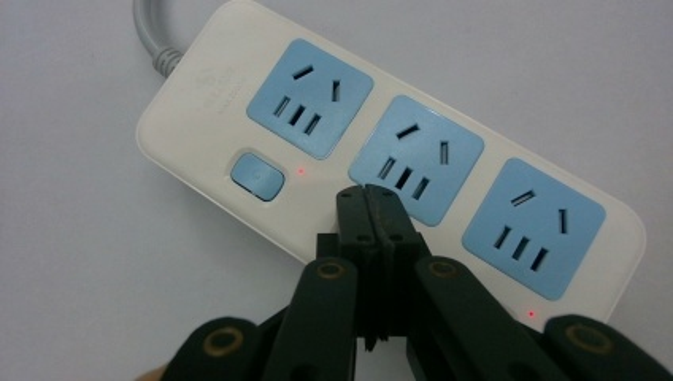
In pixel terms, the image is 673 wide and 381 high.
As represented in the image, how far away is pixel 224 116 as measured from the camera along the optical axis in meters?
0.121

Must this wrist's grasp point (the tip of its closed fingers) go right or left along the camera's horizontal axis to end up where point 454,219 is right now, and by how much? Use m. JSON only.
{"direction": "right", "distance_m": 0.028}

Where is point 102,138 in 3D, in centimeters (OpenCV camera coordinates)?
(-10.7, -2.4, 15.6)

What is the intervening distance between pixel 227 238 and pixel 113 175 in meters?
0.061

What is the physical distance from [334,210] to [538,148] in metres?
0.093

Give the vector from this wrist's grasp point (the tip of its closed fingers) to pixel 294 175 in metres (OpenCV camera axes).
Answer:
(-0.024, -0.013, 0.002)

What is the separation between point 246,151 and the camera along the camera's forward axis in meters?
0.119

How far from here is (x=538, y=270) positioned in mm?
105

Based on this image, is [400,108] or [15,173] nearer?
[400,108]

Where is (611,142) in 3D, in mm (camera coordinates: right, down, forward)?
(113, -20, 141)

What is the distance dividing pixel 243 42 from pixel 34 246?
12.8 cm

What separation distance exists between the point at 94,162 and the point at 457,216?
6.13 inches

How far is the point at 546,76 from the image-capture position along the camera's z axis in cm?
14.7

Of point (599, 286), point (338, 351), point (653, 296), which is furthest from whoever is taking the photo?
point (653, 296)

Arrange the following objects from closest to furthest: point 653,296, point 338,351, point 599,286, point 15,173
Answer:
point 338,351 → point 599,286 → point 653,296 → point 15,173

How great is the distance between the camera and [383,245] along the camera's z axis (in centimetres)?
7.5

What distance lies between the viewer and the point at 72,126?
0.518ft

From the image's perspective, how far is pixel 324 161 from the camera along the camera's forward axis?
11.6 centimetres

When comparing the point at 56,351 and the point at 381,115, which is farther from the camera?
the point at 56,351

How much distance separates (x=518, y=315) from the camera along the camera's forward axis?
0.104 m

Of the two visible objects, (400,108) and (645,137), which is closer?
(400,108)

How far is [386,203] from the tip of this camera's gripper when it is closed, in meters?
0.025

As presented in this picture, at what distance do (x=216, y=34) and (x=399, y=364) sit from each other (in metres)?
0.141

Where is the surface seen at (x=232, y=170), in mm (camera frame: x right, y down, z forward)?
(-36, -7, 118)

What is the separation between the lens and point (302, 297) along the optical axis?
0.062m

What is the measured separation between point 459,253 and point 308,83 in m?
0.076

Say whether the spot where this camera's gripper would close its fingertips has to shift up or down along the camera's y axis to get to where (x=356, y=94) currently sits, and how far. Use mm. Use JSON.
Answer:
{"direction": "up", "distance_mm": 41}
